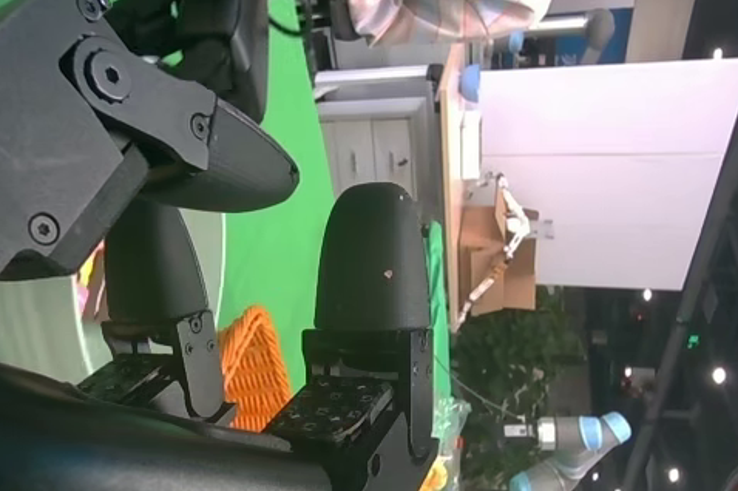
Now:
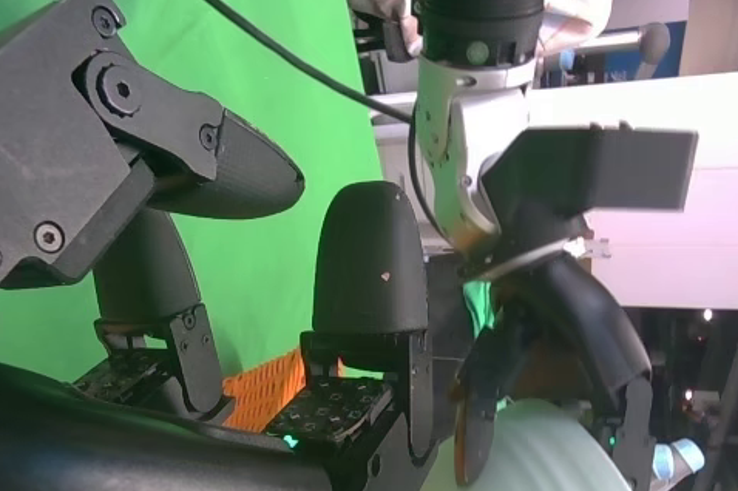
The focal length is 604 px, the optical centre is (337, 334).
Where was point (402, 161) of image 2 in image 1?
[353, 138]
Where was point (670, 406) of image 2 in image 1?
[611, 383]
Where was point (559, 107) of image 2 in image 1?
[507, 89]
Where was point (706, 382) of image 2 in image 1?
[643, 359]
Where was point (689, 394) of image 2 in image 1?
[628, 371]
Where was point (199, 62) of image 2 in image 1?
hidden
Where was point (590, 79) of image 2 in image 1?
[541, 61]
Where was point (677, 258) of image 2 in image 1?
[616, 240]
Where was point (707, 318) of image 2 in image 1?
[647, 298]
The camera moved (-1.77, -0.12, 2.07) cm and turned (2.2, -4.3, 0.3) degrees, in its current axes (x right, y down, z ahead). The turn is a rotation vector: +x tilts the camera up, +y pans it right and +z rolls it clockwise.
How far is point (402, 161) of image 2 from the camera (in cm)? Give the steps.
Same point in image 1: (353, 138)
Lens distortion: small
With the camera's turn undone = (353, 138) rotated by (-2.2, 4.3, -0.3) degrees = (397, 162)
Disparity in x = 397 − 402 = -5 px, too small to triangulate
Estimated depth ≈ 213.4 cm
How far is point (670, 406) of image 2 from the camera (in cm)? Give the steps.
Same point in image 1: (611, 383)
Lens distortion: small
With the camera's turn undone = (611, 383) rotated by (-2.2, 4.3, -0.3) degrees = (669, 407)
Disparity in x = 669 − 670 = -1 px, too small to triangulate
Estimated depth ≈ 518.9 cm
